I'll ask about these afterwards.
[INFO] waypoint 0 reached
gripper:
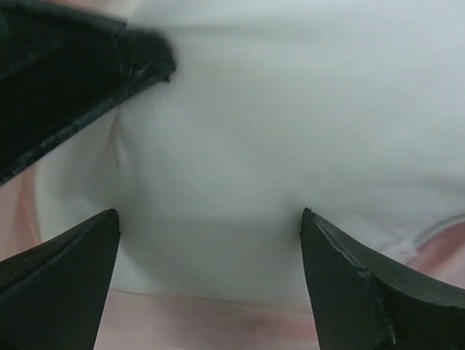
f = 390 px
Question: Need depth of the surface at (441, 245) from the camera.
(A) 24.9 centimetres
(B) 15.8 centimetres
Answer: (B)

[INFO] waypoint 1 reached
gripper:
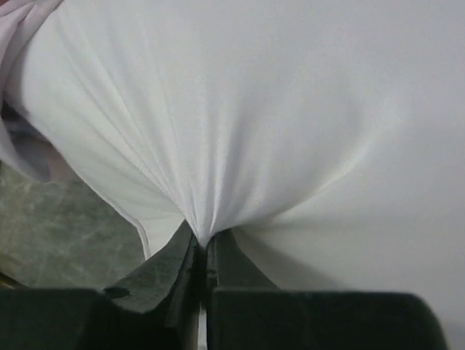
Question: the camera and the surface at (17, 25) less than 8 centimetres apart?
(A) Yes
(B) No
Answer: (B)

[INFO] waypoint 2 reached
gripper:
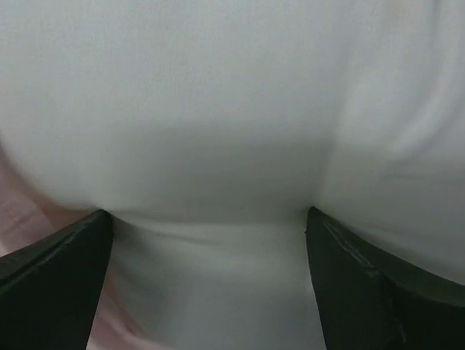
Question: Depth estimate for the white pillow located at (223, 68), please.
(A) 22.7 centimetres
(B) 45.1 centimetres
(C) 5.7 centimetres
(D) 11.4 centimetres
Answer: (D)

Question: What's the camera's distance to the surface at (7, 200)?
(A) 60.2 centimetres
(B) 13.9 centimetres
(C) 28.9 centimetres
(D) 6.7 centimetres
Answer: (B)

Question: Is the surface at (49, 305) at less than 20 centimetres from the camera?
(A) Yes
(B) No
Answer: (A)

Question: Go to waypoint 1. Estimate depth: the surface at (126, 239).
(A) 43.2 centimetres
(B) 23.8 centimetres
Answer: (A)

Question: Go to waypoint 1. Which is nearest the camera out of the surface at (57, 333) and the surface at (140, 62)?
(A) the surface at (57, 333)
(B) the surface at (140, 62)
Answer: (A)

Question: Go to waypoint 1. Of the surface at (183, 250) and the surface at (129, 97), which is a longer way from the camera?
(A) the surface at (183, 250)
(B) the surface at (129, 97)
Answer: (B)

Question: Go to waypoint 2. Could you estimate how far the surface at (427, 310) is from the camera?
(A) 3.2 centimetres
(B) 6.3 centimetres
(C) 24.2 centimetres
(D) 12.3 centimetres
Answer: (B)

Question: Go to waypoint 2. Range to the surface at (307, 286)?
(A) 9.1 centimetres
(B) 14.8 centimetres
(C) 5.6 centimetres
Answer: (B)

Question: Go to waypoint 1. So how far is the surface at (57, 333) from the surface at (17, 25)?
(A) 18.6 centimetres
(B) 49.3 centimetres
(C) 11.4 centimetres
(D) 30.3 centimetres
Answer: (A)

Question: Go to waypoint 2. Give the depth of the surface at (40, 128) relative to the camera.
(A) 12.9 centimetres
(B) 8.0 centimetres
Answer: (A)

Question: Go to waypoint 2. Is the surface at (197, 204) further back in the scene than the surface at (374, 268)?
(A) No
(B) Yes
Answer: (B)

